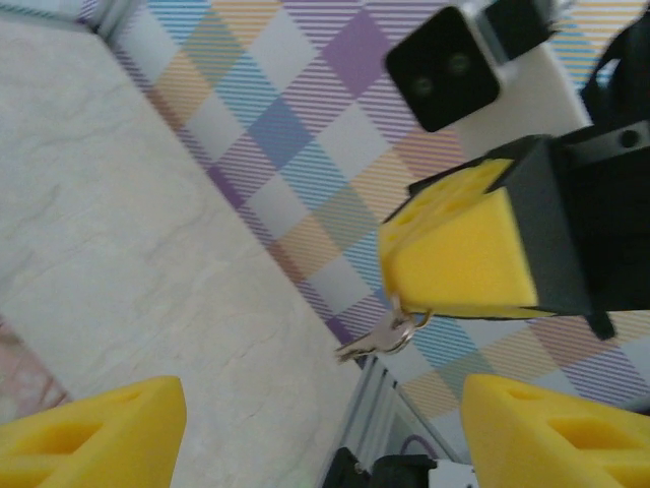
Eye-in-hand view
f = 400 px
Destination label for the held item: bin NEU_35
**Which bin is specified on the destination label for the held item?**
Bin NEU_35

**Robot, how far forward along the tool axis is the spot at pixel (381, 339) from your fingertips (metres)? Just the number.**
0.021

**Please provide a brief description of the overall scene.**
The photo shows a robotic workspace with a pale, marbled surface on the left and a multicoloured checked pattern on the right. A black and white mechanism with yellow padding extends from the right and holds a small metallic item. Additional yellow parts appear in the lower corners.

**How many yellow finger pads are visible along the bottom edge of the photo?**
Two pads

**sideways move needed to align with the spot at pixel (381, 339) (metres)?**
0.017 right

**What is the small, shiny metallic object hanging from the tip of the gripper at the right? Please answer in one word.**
Keys

